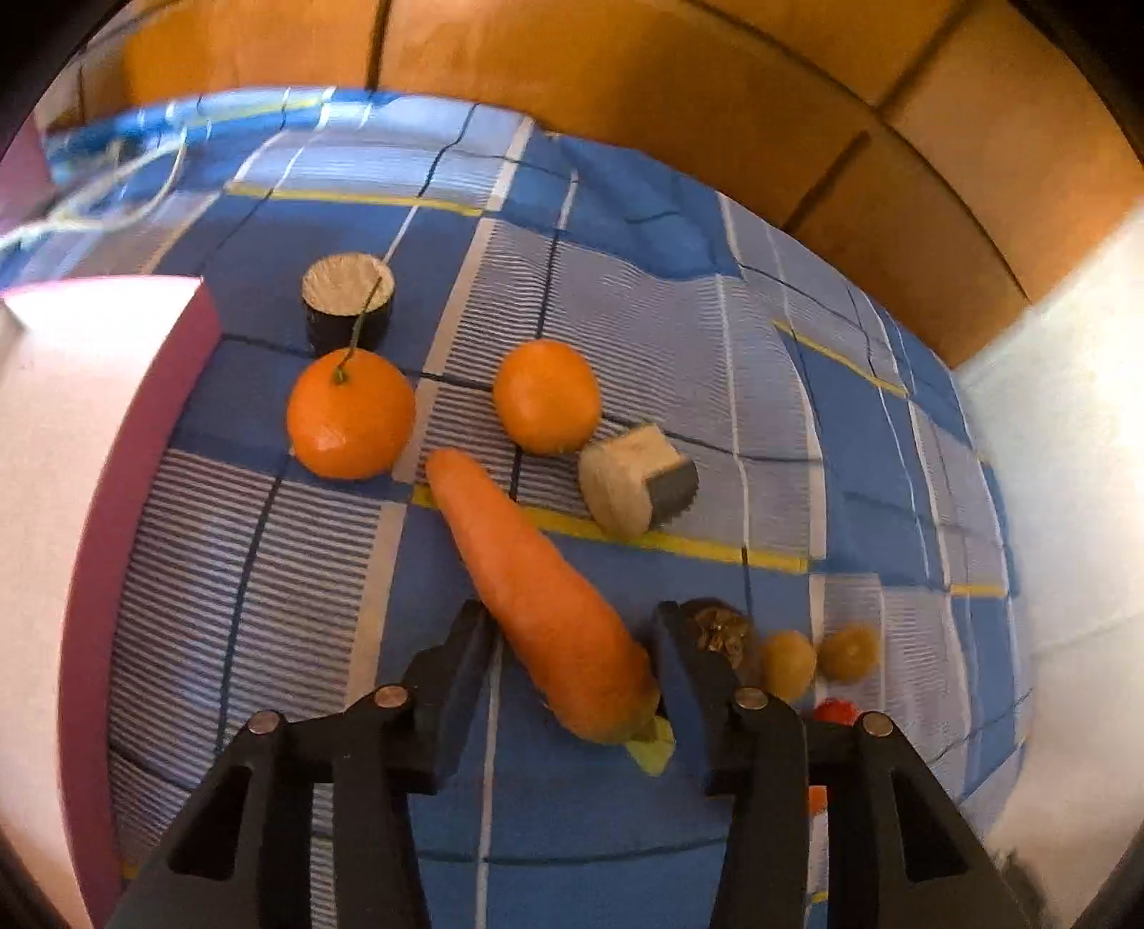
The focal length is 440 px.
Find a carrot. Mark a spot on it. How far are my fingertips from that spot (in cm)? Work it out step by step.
Where the fingertips would meet: pixel (566, 611), depth ≈ 13.1 cm
Carrot: pixel (570, 640), depth ≈ 10.3 cm
Ahead = object depth - fingertip depth = 10.3 - 13.1 = -2.8 cm
Right of the fingertips ≈ 0.1 cm
Down from the fingertips ≈ 0.0 cm
Total distance = sqrt(ahead^2 + right^2 + down^2) = sqrt((-2.8)^2 + 0.1^2 + 0.0^2) = 2.8 cm
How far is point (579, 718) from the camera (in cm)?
10.0
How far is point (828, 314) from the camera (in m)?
0.262
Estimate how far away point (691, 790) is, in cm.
11.6
